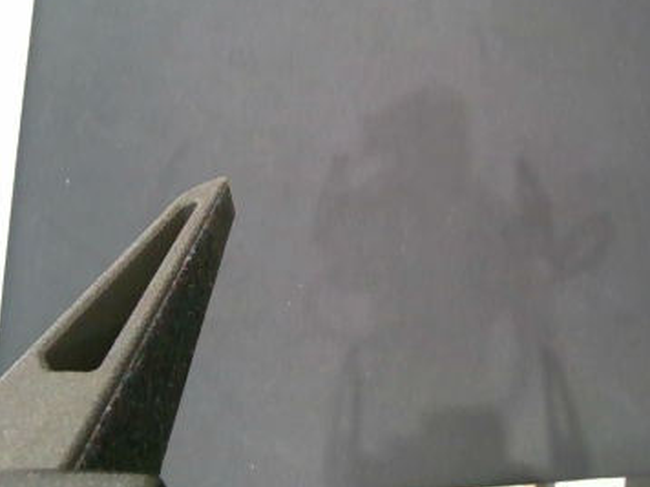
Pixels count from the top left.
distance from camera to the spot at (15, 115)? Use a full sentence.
The range from the camera to the spot at (15, 115) is 40.3 centimeters.
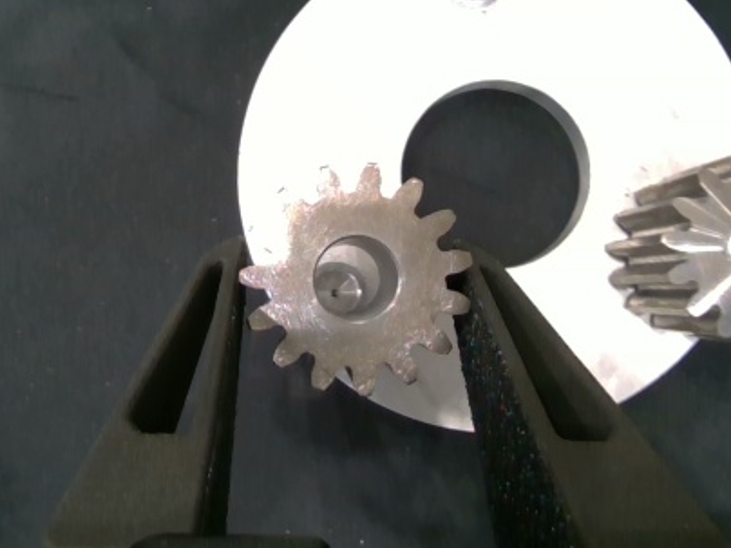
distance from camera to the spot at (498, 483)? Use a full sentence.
The range from the camera to the spot at (498, 483) is 9.6 centimeters.
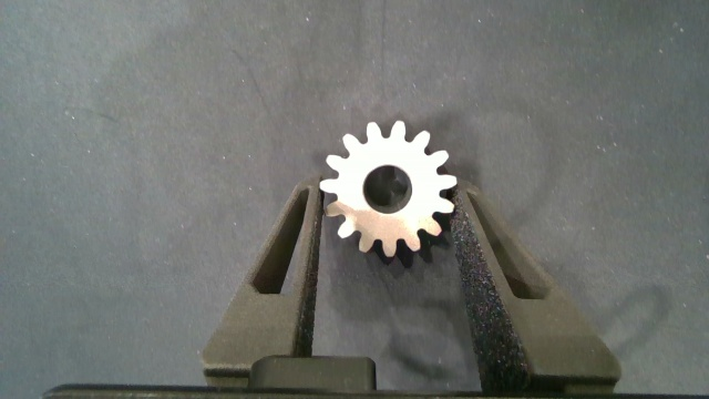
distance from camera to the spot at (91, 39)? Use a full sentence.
The range from the camera to the spot at (91, 39) is 13.8 centimeters.
